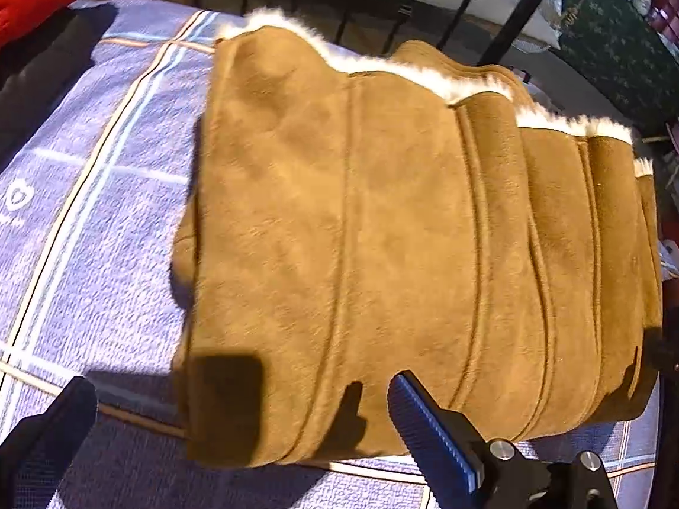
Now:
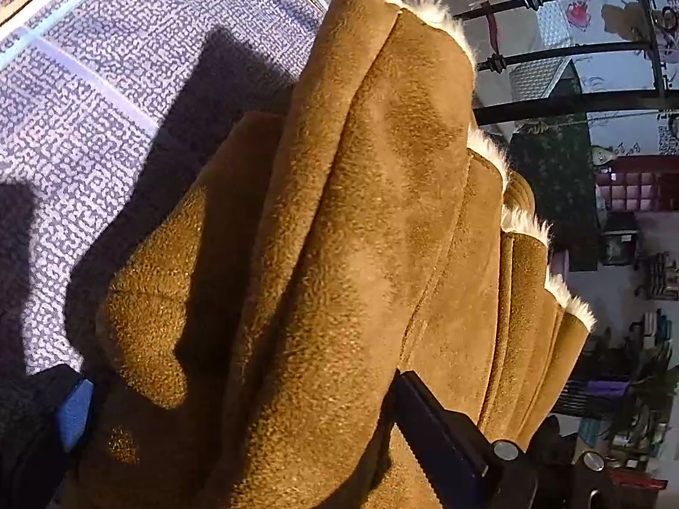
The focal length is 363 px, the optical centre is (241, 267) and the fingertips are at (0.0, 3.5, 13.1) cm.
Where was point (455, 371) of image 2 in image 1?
[423, 216]
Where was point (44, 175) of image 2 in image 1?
[141, 225]
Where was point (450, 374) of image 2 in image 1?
[417, 220]
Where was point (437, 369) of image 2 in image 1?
[400, 218]
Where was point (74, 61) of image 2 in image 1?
[135, 170]
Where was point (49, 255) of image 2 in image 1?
[155, 261]
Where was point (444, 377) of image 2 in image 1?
[411, 223]
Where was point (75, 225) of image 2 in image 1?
[164, 242]
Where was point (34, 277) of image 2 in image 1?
[149, 274]
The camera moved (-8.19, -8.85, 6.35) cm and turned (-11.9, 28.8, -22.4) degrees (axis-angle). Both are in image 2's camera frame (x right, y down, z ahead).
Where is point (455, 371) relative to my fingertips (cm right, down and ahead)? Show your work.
In image 1: (423, 216)
Lens distortion: too large to triangulate
Depth: about 13.3 cm
Right of the camera: about 9.3 cm
Down from the camera: about 4.5 cm
Offset = (right, down, depth) - fingertips = (9.3, 4.5, 13.3) - (0.0, 3.5, 13.1) = (9.3, 1.0, 0.2) cm
Between the fingers? no
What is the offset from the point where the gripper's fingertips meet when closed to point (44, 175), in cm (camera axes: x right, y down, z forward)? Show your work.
In image 1: (141, 225)
Lens distortion: large, but it mostly cancels out here
Without the rotation = (141, 225) rotated by (11.9, -28.8, 22.4) degrees = (-67, 22)
Parallax in y = 22 - 175 = -153 px
Pixels from centre = 22 - 267 = -245 px
Depth = (focal length * move down - pixels from centre * move ahead) / parallax = (363 * (-8.85) - (-245) * 6.35) / (-153) = (-3212.55 - (-1555.75)) / (-153) = -1656.8 / (-153) = 10.8 cm
Right of the camera: about -6.7 cm
Down from the camera: about -3.1 cm
Offset = (right, down, depth) - fingertips = (-6.7, -3.1, 10.8) - (0.0, 3.5, 13.1) = (-6.7, -6.6, -2.3) cm
Between the fingers? no
